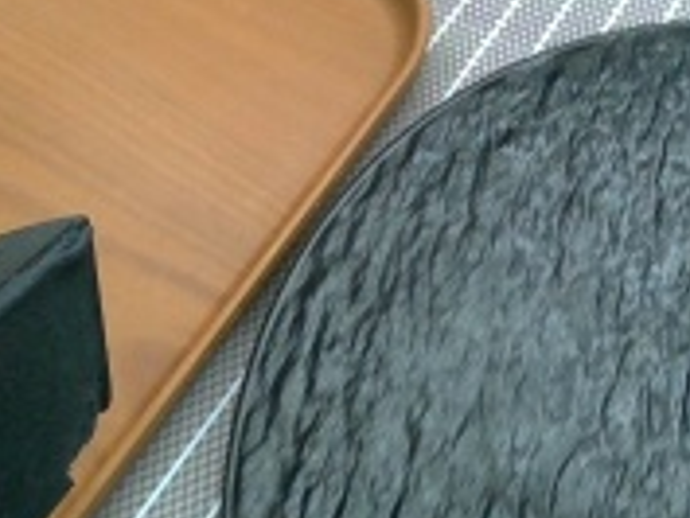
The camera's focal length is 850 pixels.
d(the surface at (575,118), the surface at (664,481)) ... 8 centimeters
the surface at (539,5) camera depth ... 23 centimeters
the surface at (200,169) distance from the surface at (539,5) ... 10 centimeters
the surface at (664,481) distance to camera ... 16 centimeters
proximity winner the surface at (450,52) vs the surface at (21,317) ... The surface at (21,317)
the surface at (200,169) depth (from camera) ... 22 centimeters
